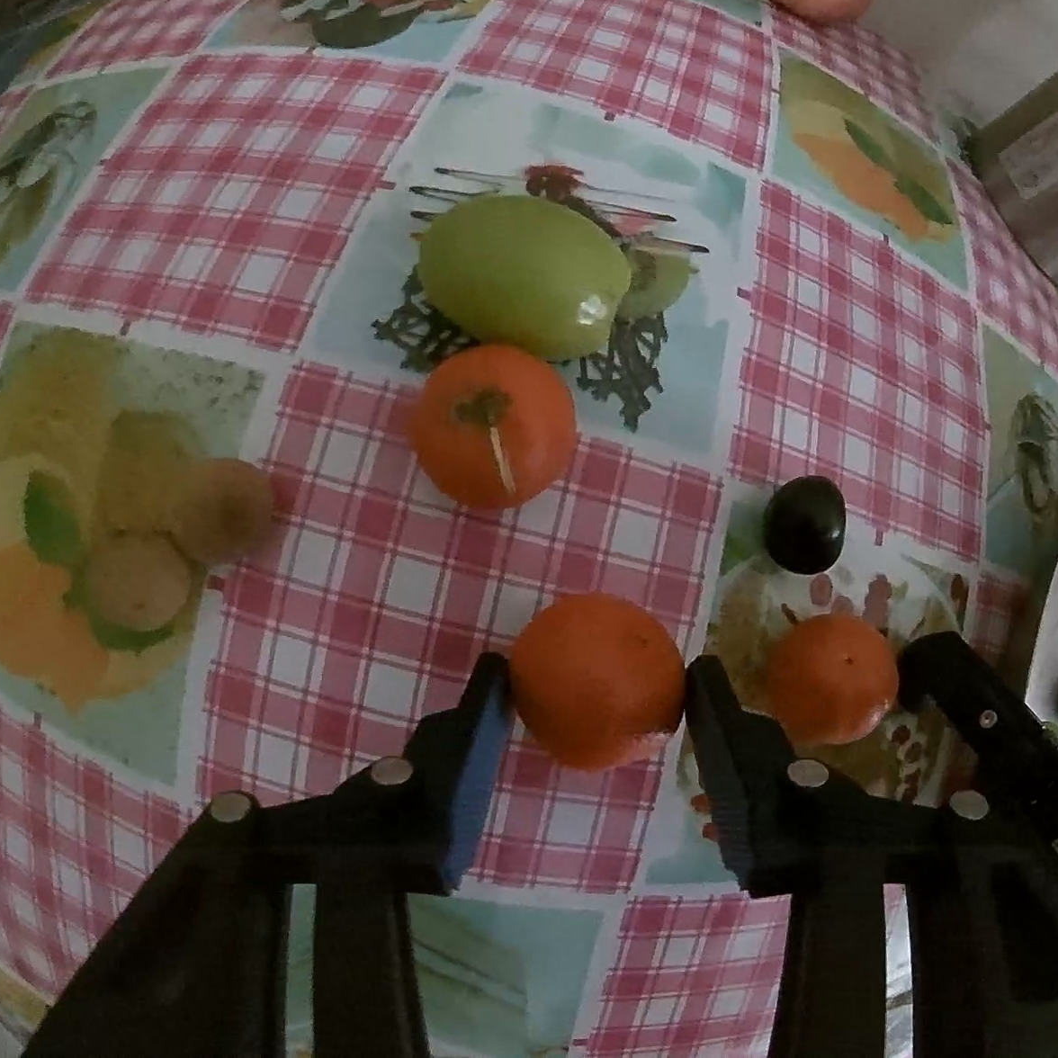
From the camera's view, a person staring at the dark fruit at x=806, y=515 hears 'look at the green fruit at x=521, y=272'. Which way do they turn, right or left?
Left.
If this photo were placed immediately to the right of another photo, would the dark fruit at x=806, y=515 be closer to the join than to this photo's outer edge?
No.
